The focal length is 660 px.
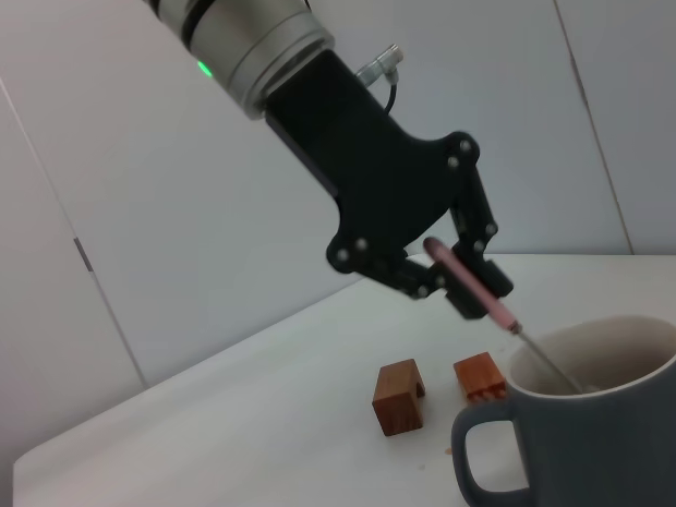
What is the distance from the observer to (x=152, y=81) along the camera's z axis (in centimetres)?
85.3

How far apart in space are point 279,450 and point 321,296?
0.444 metres

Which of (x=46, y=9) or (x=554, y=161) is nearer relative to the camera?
(x=554, y=161)

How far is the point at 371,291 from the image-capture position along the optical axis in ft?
2.937

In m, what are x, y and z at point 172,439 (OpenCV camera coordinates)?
(-0.158, 0.178, 0.636)

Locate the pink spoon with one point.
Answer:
(481, 294)

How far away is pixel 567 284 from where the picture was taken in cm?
64.3

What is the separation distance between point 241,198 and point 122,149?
163 mm

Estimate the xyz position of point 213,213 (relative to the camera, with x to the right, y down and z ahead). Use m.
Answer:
(-0.168, -0.054, 0.892)

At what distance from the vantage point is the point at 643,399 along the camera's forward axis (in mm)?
250

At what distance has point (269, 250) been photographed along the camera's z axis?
3.037 feet

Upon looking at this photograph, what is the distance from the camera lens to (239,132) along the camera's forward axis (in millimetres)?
901

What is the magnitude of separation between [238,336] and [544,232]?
429 millimetres

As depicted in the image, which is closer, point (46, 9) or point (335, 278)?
point (46, 9)

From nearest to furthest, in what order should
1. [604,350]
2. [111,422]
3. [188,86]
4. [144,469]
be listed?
[604,350] < [144,469] < [111,422] < [188,86]

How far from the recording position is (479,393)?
44.7cm

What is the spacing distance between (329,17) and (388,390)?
63.1cm

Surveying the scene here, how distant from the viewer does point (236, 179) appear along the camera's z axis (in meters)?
0.903
